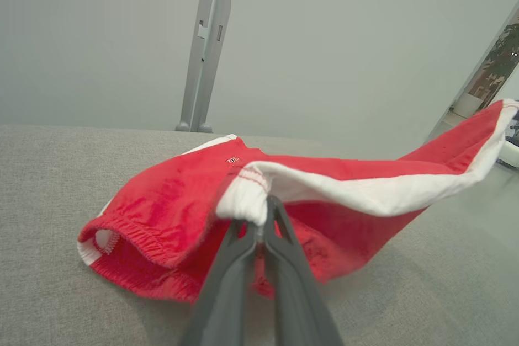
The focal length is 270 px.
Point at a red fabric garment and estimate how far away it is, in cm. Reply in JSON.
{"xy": [353, 199], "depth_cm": 12.7}
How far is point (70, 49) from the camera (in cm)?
54.8
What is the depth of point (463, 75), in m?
1.208
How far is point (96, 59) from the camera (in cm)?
58.0
